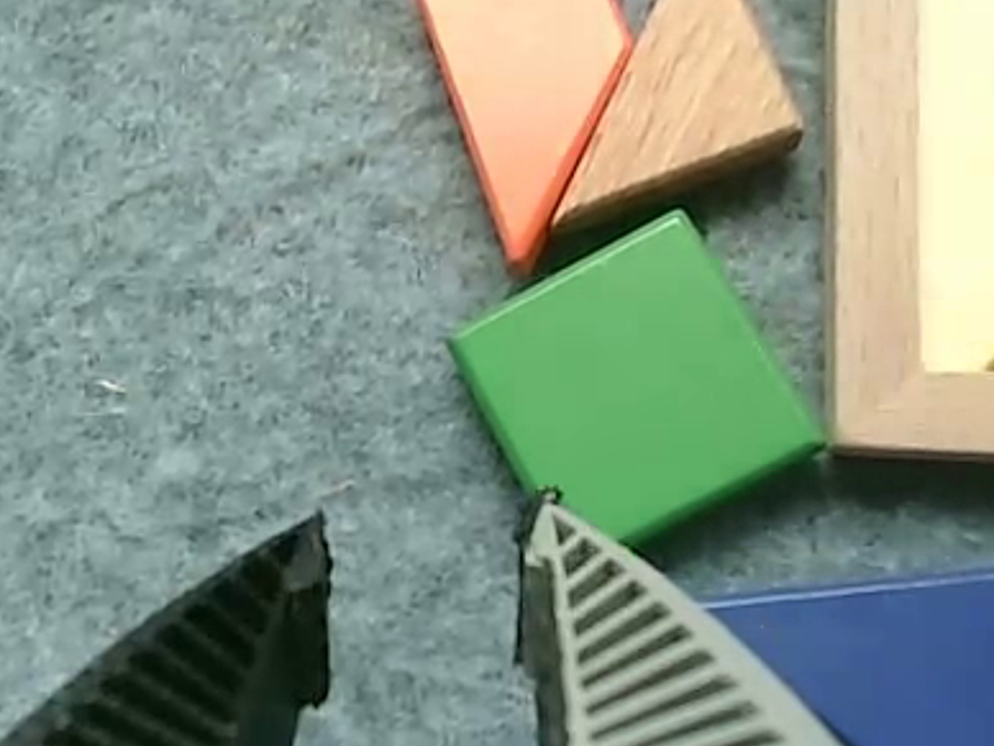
For someone opposite the camera, to bring the green square closer to the big blue triangle at <992, 690>, should I say move it to your left or right?
Left

In a mirrored, selfie-style preview of this shot, which way from the green square is the big blue triangle at <992, 690>: right or left?
Left

If you edit the photo so the orange parallelogram and the wooden triangle at <703, 106> trade places, would the wooden triangle at <703, 106> then be on the right or left of the orange parallelogram?
Left

If a wiper moved rightward across the whole photo, which would it pass later, the wooden triangle at <703, 106> or the orange parallelogram?
The wooden triangle

